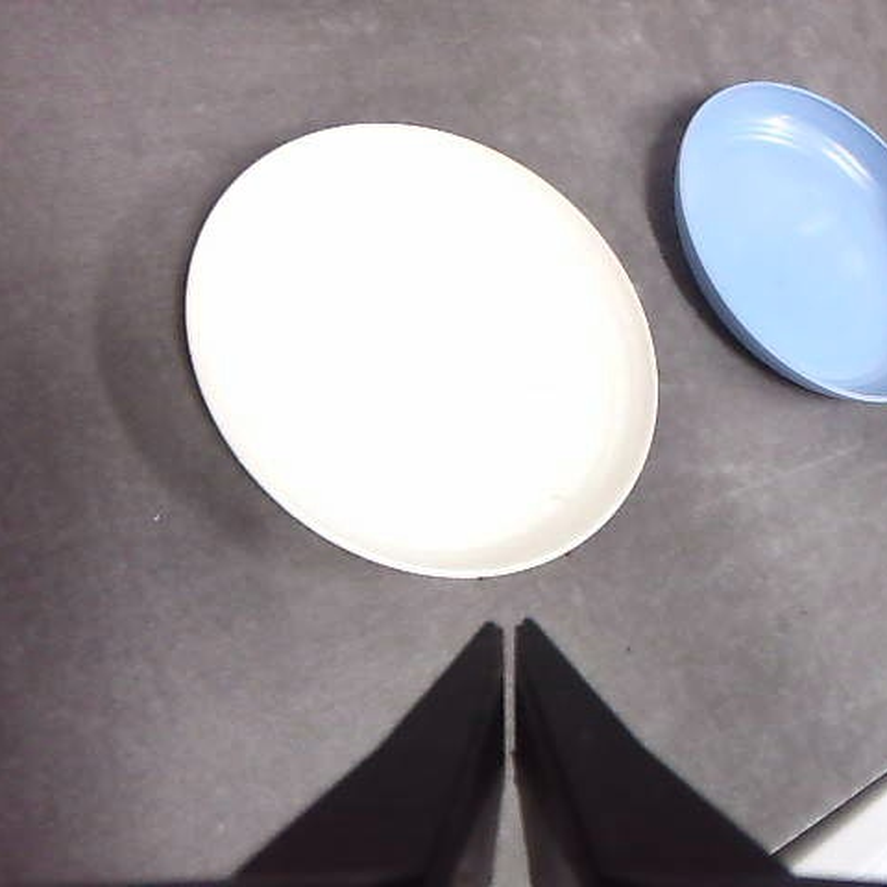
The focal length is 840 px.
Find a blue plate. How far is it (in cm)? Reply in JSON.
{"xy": [819, 250], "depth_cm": 49.9}
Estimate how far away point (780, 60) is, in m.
0.55
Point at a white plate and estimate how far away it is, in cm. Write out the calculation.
Position in the image: (420, 346)
Endpoints: (244, 173), (598, 527)
Size in pixels = √((598 − 244)² + (527 − 173)²) = 501 px
True size ≈ 20.0 cm
Distance = focal length × true size ÷ size in pixels = 840 × 20.0 ÷ 501 = 33.5 cm
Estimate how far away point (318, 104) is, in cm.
38.9
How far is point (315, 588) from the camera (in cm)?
31.5
